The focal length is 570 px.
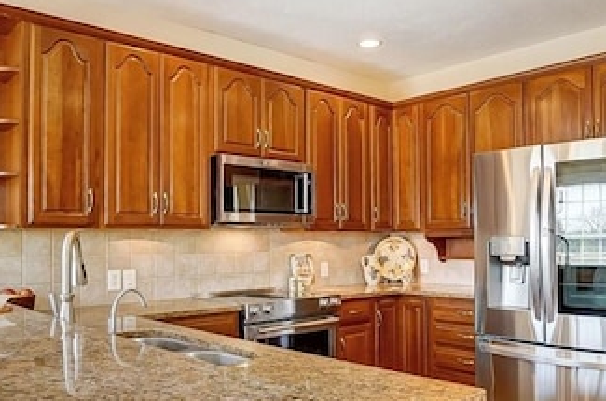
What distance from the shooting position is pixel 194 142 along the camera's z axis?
3.46m

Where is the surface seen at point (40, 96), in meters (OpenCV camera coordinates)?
(-1.28, -0.50, 2.96)

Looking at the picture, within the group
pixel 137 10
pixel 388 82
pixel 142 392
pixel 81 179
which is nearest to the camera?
pixel 142 392

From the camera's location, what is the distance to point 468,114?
13.3 feet

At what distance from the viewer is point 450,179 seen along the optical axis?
415 cm

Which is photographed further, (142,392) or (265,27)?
(265,27)

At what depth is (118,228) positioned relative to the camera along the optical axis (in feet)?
10.3

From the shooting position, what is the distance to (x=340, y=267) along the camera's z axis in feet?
15.1

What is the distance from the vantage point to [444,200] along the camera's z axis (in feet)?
13.7

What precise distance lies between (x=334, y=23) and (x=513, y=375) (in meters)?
2.41

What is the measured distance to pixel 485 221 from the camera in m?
3.24

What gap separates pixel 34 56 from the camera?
297cm

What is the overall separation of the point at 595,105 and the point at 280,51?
220 cm

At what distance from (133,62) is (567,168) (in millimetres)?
2407

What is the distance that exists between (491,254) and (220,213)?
5.29 ft

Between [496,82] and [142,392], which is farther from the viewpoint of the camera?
[496,82]

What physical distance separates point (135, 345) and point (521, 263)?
2.31 meters

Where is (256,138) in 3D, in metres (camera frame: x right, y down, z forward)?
(-0.29, -0.38, 3.73)

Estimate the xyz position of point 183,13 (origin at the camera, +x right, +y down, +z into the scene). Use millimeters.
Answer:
(-710, -1115, 3655)

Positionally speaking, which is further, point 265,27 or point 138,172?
point 265,27

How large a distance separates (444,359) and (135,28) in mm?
2905

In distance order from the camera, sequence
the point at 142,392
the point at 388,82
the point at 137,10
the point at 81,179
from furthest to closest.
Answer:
1. the point at 388,82
2. the point at 137,10
3. the point at 81,179
4. the point at 142,392

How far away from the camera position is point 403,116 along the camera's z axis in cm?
453
